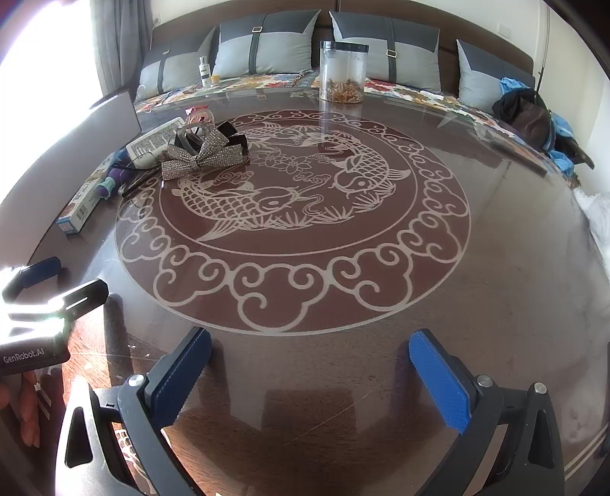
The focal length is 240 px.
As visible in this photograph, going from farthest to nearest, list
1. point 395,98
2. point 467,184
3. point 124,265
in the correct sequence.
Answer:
point 395,98 → point 467,184 → point 124,265

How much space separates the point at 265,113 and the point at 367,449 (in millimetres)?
397

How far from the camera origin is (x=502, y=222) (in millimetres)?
171

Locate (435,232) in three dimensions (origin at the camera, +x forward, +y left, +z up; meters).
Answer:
(0.158, -0.095, 0.022)

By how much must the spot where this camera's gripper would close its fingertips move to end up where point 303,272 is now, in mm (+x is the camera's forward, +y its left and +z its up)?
(9, 4, 30)

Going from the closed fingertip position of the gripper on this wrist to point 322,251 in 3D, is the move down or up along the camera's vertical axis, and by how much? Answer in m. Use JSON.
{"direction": "up", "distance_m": 0.043}

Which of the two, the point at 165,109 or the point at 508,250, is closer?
the point at 508,250

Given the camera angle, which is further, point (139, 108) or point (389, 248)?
point (139, 108)

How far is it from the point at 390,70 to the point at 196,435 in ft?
4.220

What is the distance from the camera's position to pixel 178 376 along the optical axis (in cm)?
7.3

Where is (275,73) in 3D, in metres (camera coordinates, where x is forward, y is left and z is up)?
(0.878, 0.169, 0.933)

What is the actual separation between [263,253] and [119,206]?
7.20 inches

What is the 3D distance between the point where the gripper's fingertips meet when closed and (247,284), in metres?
0.044

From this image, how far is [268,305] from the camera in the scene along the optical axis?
0.125 meters

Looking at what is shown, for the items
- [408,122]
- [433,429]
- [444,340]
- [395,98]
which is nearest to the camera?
[433,429]

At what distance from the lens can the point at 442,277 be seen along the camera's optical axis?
0.443ft

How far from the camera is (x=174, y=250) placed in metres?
0.148

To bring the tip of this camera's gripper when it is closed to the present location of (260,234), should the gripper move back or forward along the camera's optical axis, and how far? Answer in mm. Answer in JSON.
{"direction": "forward", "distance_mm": 26}

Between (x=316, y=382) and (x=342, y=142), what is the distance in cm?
23.6

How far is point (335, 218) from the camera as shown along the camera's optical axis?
16.5cm

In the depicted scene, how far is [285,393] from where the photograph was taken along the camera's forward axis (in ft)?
0.322

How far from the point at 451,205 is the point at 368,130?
6.12 inches

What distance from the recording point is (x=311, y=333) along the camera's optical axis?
117mm

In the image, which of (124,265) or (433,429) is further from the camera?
(124,265)

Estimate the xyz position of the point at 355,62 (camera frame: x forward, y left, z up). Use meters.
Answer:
(0.284, -0.077, 0.335)

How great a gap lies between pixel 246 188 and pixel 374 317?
0.470 feet

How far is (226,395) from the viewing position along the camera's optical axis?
96mm
